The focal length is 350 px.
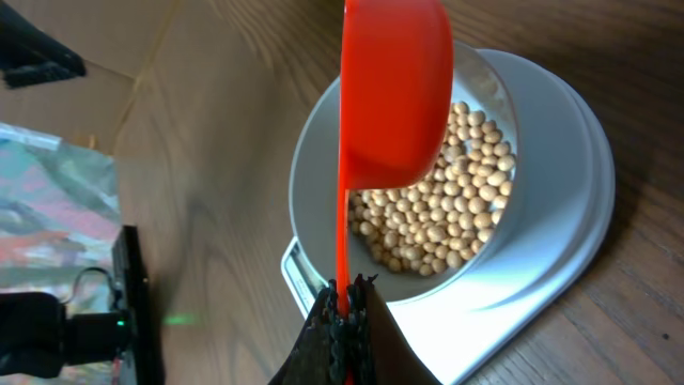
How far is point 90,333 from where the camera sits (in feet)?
1.463

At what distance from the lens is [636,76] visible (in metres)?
0.169

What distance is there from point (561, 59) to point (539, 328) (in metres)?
0.147

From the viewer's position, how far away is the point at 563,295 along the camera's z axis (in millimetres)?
170

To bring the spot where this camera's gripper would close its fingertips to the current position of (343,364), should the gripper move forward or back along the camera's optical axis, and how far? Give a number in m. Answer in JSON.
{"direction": "back", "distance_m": 0.031}

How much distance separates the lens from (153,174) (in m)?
0.622

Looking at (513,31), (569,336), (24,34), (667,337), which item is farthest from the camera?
(24,34)

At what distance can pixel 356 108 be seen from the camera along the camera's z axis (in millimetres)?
88

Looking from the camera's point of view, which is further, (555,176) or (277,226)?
(277,226)

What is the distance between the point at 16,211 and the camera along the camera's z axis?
0.868 meters

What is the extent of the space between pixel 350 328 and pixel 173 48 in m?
0.775

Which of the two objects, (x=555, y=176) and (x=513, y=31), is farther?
(x=513, y=31)

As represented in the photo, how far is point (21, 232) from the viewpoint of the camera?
90.8 cm

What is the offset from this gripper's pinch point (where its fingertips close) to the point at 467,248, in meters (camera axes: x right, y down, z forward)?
(0.060, -0.008, 0.067)

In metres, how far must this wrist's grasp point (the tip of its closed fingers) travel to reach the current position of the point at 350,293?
0.020

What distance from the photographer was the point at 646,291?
5.91 inches

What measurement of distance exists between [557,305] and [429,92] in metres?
0.144

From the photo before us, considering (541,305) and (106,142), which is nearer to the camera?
(541,305)

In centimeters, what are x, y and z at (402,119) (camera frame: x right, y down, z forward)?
(1.7, -1.9, 9.1)

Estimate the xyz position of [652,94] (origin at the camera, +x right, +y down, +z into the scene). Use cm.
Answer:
(14.9, -4.6, 16.3)

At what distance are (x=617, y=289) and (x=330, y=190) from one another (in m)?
0.148

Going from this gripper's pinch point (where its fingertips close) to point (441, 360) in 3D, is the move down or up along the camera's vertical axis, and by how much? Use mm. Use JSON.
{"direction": "down", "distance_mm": 55}

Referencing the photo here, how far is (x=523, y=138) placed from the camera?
159mm

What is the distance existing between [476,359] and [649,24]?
187 millimetres

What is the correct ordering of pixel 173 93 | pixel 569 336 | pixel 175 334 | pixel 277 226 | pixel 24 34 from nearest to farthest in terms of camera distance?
pixel 569 336
pixel 24 34
pixel 277 226
pixel 175 334
pixel 173 93

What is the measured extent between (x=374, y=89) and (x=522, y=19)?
18.4 centimetres

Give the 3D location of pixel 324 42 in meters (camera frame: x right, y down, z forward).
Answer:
(-0.014, -0.150, 0.351)
